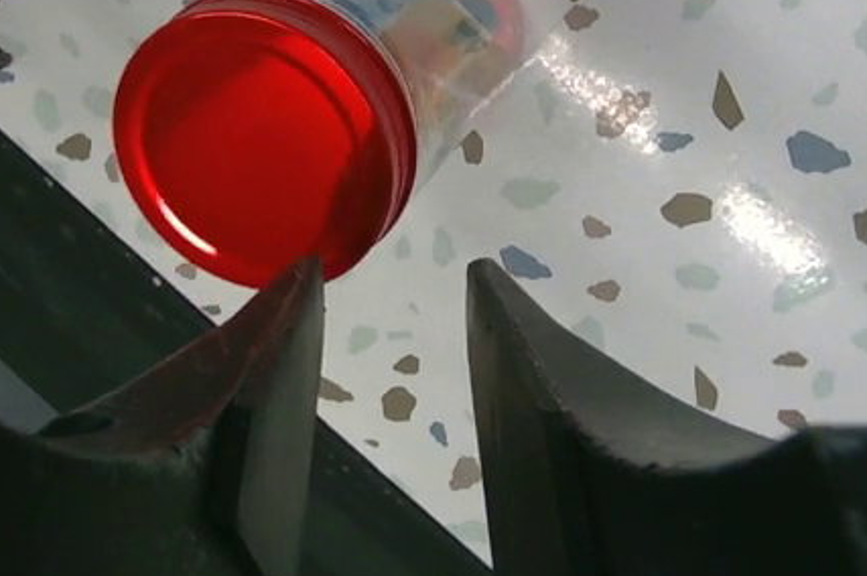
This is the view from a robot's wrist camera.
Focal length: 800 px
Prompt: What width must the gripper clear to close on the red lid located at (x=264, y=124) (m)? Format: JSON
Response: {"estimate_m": 0.059}

